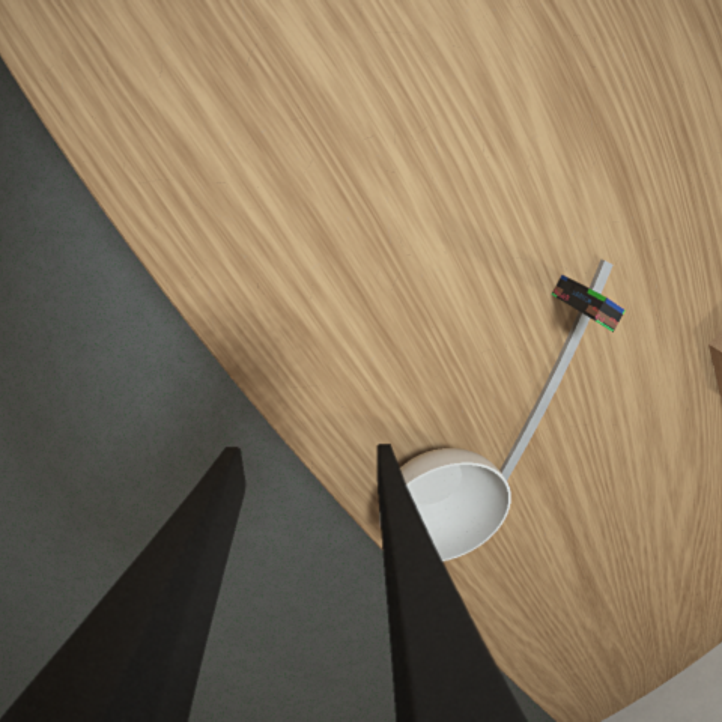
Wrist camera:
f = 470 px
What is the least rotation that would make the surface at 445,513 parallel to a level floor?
Approximately 42°
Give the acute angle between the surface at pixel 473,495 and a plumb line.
Approximately 45°
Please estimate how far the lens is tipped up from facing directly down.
Approximately 26°
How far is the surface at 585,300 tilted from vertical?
Approximately 0°
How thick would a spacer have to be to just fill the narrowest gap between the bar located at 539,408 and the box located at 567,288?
Approximately 0.9 cm
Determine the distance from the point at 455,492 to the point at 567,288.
Approximately 18.8 cm
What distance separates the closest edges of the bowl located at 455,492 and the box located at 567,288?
Approximately 12.2 cm
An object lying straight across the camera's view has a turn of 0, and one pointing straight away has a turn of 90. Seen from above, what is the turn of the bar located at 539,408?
Approximately 71°
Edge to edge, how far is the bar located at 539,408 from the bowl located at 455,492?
Approximately 1.8 cm
